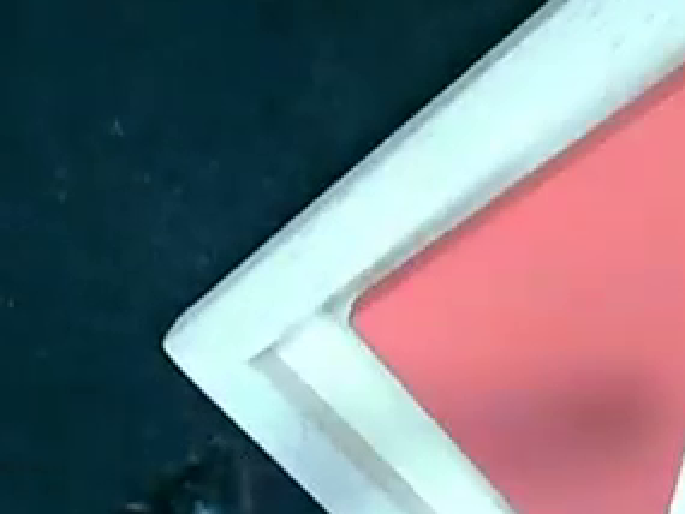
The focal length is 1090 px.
Is the tray at (529, 85) less than 0.2 m from the camera? Yes.
Say the depth of the red triangle at (602, 301). About 0.155 m.
How far back from the lens is point (352, 190)? About 0.154 m.
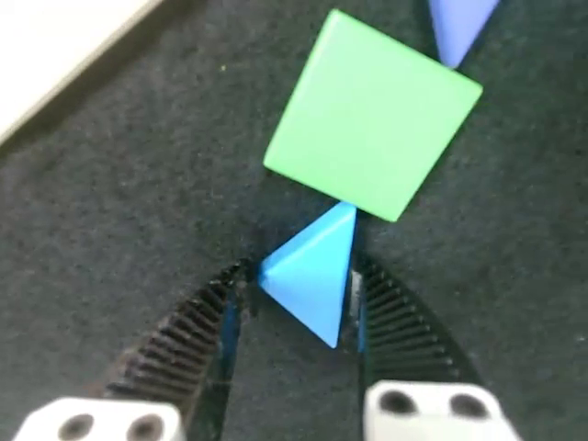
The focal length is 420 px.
Is point (179, 14) less than 0.06 m from the camera? No.
Say the depth of the green square at (371, 115). About 0.094 m.
How far back from the lens is the small light-blue triangle at (312, 286)? About 0.118 m.
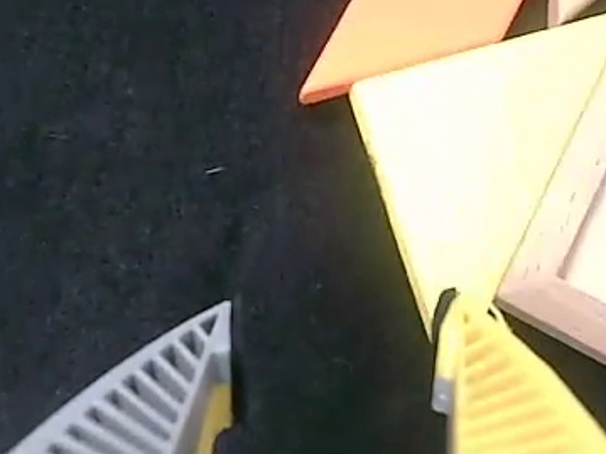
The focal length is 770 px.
Is the yellow triangle at (485, 151) less than 0.3 m from the camera? Yes.
Say the depth of point (541, 0). About 0.185 m.
How far back from the lens is point (63, 358)? About 0.165 m.
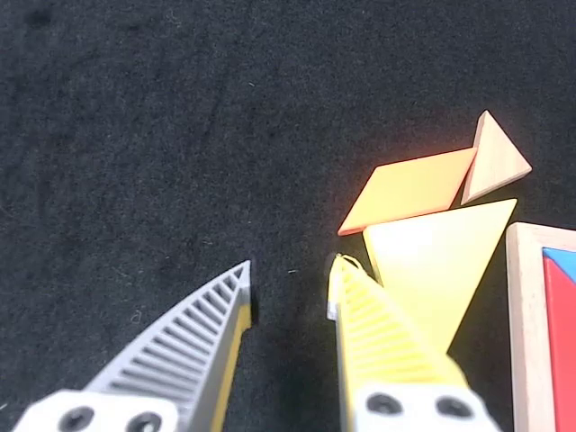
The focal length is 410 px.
Is the worktop at (136, 108) less than 0.08 m from the camera? No.
Say the depth of the yellow triangle at (441, 271). About 0.154 m.
How far back from the lens is point (530, 398)? About 0.147 m.
